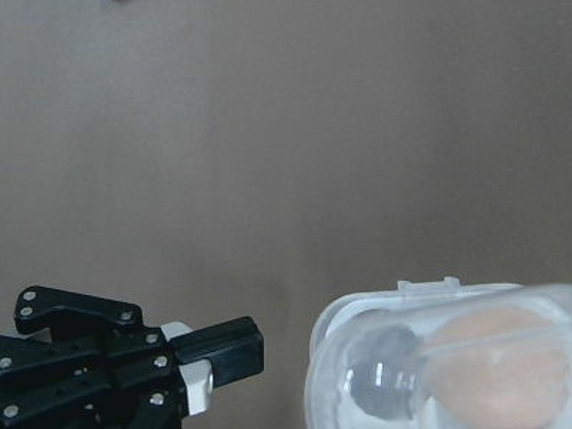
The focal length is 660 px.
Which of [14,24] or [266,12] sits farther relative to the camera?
[14,24]

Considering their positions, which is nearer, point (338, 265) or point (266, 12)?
point (338, 265)

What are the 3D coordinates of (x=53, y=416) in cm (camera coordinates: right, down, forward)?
(-7.2, 6.3, 20.5)

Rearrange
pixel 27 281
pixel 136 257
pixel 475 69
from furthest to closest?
pixel 27 281, pixel 136 257, pixel 475 69

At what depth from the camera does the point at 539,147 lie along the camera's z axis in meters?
0.268

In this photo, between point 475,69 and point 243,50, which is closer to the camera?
point 475,69

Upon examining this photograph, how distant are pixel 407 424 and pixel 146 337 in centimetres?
9.8

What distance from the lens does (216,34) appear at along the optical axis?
38.2 centimetres

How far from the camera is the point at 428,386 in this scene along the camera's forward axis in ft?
0.753

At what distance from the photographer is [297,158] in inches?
13.23

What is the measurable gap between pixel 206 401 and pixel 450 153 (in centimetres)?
14.5

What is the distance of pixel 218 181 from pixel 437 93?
131 mm

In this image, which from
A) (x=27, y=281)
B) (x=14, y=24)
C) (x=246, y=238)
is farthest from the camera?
(x=14, y=24)

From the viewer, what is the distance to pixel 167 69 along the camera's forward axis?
0.403m

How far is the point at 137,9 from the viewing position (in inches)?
16.87

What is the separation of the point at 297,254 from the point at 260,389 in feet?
0.227

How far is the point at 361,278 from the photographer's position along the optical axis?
307 millimetres

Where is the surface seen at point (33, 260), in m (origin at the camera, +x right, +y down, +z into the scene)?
(-0.180, 0.033, 0.462)

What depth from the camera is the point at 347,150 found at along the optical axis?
32.0 centimetres

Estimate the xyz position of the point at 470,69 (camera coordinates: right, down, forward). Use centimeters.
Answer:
(7.9, -6.3, 28.8)

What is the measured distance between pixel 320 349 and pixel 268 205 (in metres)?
0.095

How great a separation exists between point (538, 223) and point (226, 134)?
0.567ft

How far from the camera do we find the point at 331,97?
328 millimetres
